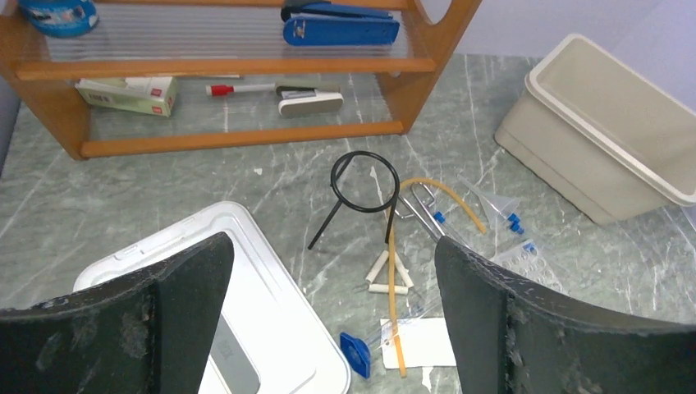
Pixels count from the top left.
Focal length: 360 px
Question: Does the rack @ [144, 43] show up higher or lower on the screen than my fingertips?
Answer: higher

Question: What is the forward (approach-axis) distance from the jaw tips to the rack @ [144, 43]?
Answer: 31.1 cm

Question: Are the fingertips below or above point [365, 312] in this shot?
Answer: above

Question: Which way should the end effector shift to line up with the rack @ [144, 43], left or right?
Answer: left

